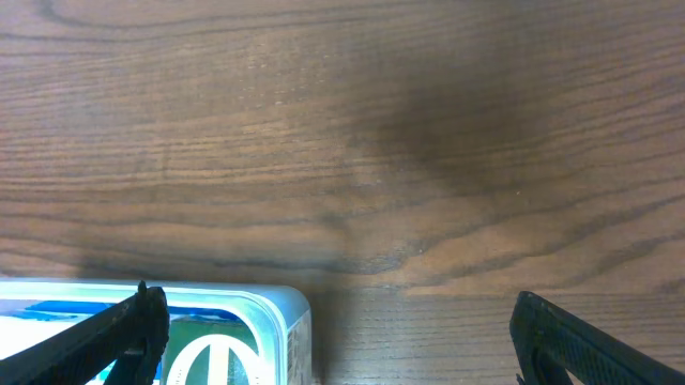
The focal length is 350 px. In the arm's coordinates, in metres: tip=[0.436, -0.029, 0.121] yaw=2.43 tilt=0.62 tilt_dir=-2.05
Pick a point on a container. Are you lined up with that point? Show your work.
Container: at (239, 343)
Spot straight below the gripper: (373, 280)
Offset right in the picture ≈ -0.062 m
Offset up in the picture ≈ -0.027 m
Picture right, in the arm's axes = (cos(yaw), sin(yaw)) = (cos(2.43), sin(2.43)) = (-0.757, 0.653)
Picture up, in the arm's axes = (-sin(yaw), cos(yaw)) = (-0.653, -0.757)
Move = offset right · picture right + offset up · picture up = -0.062 · (-0.757, 0.653) + (-0.027) · (-0.653, -0.757) = (0.065, -0.020) m
Target = tip + move = (0.436, -0.029) + (0.065, -0.020) = (0.501, -0.049) m
Distance to move = √(0.065² + (-0.020)²) = 0.068 m
Lined up (within 0.02 m)? 0.068 ≥ 0.02, so no
